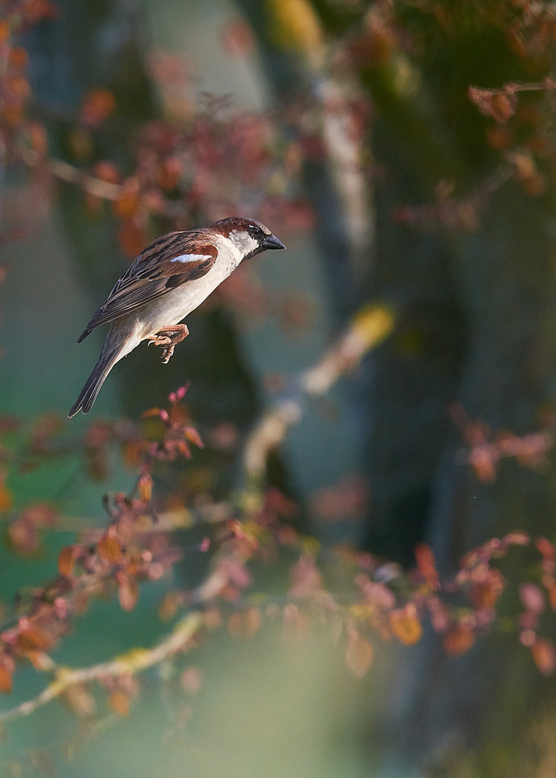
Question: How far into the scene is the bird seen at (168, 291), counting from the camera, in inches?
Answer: I'd say 17.8 in.

